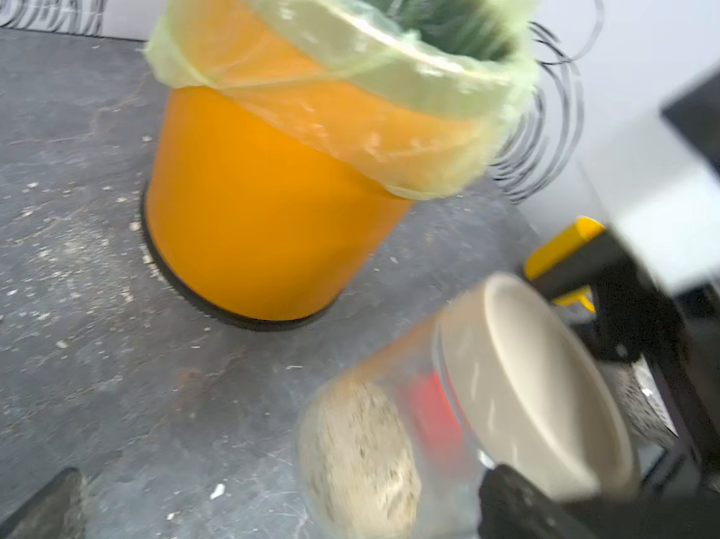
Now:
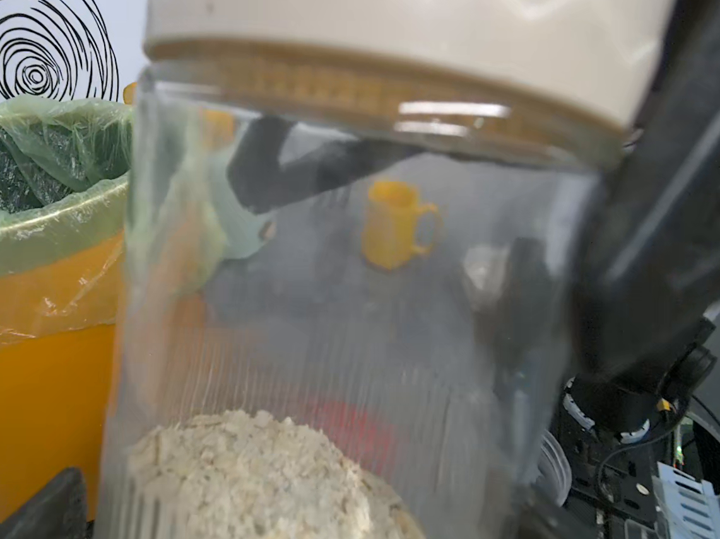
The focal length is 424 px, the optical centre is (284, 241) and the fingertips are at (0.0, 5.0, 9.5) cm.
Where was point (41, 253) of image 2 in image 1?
[413, 96]
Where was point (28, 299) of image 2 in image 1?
[365, 126]
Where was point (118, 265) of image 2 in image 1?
[452, 151]
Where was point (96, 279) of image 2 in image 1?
[426, 150]
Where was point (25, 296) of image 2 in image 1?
[367, 122]
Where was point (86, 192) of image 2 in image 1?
[475, 64]
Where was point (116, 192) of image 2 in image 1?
[499, 82]
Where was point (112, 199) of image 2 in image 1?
[493, 87]
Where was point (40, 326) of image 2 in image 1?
[349, 153]
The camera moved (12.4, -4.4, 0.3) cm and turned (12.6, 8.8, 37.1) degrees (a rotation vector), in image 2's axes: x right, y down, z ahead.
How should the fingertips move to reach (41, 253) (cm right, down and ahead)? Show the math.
Same point in image 1: (413, 96)
Lens distortion: small
With the camera's turn undone = (413, 96) rotated by (-12.6, -8.8, -37.1) degrees = (267, 166)
Shift in x = 267 - 41 = 226 px
Pixels from centre = 267 - 284 = -17 px
Depth = (focal length * move right - pixels from centre * move ahead) / shift = (424 * 12.4 - (-17) * 0.3) / 226 = (5257.6 - (-5.1)) / 226 = 5262.7 / 226 = 23.3 cm
Right of the camera = (x - centre x) * depth / focal length = (41 - 284) * 23.3 / 424 = -13.4 cm
Down from the camera = (y - centre y) * depth / focal length = (253 - 241) * 23.3 / 424 = 0.7 cm
Offset = (right, down, depth) - fingertips = (-13.4, 0.7, 23.3) - (0.0, 5.0, 9.5) = (-13.4, -4.3, 13.8) cm
If I closed now, would that point be between the fingertips? no
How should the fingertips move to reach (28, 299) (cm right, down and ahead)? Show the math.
Same point in image 1: (365, 126)
Lens distortion: small
With the camera's turn undone = (365, 126) rotated by (-12.6, -8.8, -37.1) degrees = (248, 212)
Shift in x = 248 - 28 = 220 px
Pixels from centre = 248 - 284 = -36 px
Depth = (focal length * move right - pixels from centre * move ahead) / shift = (424 * 12.4 - (-36) * 0.3) / 220 = (5257.6 - (-10.8)) / 220 = 5268.4 / 220 = 23.9 cm
Right of the camera ~ -14.4 cm
Down from the camera ~ 3.1 cm
Offset = (right, down, depth) - fingertips = (-14.4, 3.1, 23.9) - (0.0, 5.0, 9.5) = (-14.4, -1.9, 14.4) cm
If I closed now, would that point be between the fingertips? no
